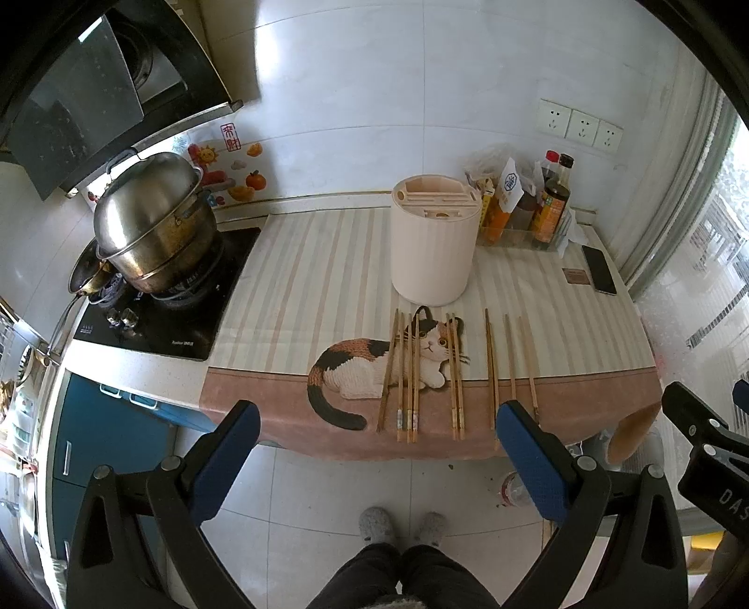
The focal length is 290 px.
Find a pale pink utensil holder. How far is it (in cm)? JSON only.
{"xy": [435, 212], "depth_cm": 38.8}
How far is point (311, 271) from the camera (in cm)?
59.6
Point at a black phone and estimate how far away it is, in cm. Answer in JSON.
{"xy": [602, 278], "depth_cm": 53.7}
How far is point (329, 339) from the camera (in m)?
0.503
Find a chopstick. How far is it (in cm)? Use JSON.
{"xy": [388, 367], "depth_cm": 46.4}
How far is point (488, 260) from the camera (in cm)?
58.3
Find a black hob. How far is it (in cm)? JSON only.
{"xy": [178, 322], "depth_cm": 54.2}
